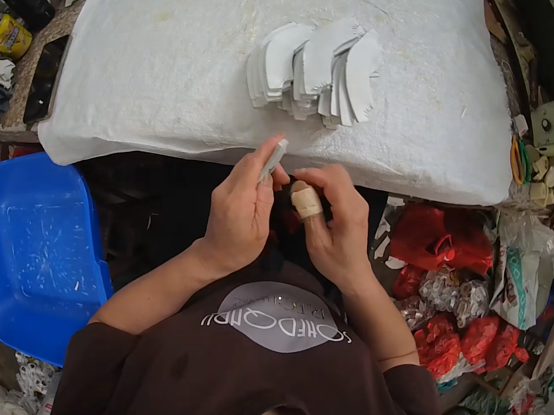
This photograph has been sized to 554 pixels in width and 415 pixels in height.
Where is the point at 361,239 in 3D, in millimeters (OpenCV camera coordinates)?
(74, 28, 217)

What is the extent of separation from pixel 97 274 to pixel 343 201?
0.438m

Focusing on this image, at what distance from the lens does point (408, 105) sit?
0.346 m

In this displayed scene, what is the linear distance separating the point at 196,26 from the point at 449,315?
53.17 inches

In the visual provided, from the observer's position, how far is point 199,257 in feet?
0.791

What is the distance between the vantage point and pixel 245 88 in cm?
31.1

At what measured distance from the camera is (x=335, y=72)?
0.244 m

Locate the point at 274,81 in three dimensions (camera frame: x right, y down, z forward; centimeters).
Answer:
(-0.1, -13.5, 25.4)

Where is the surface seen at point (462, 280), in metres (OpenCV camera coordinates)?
(0.904, 0.359, 0.973)

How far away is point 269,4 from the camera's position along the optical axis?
314 millimetres

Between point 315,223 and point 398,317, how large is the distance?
0.173m

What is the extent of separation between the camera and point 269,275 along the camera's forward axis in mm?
360

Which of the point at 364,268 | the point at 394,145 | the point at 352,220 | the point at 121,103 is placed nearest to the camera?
the point at 352,220

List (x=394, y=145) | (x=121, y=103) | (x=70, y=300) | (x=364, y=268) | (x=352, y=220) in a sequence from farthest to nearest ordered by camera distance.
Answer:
(x=70, y=300), (x=394, y=145), (x=121, y=103), (x=364, y=268), (x=352, y=220)

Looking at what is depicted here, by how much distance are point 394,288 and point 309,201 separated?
1.157 metres

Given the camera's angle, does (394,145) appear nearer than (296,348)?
No

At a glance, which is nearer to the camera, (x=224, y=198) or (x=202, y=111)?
(x=224, y=198)

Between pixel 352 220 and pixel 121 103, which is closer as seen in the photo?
pixel 352 220

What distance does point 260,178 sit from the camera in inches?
8.77

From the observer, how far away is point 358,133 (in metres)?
0.335

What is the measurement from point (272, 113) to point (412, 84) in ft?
0.800

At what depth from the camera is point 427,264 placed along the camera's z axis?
88.2 cm

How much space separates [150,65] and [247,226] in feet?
0.907
